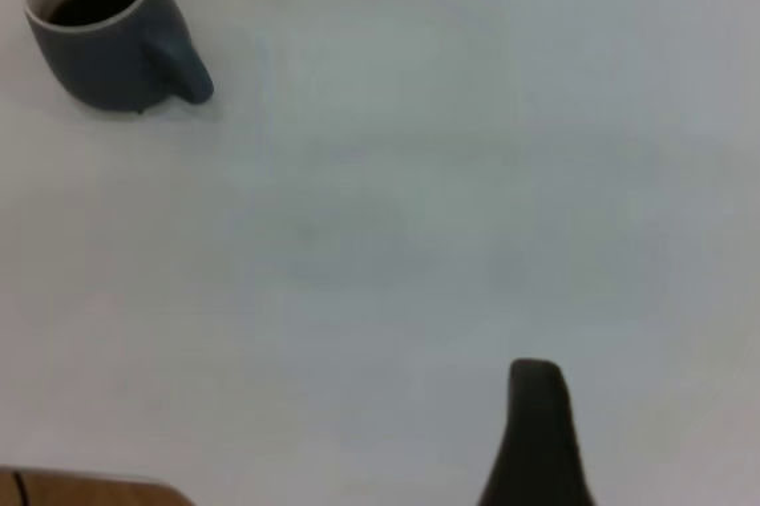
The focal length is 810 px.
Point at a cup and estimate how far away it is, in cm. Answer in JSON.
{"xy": [113, 43], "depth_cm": 51.1}
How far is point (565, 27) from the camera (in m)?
0.610
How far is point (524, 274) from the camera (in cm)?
51.3
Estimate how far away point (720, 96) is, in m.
0.581
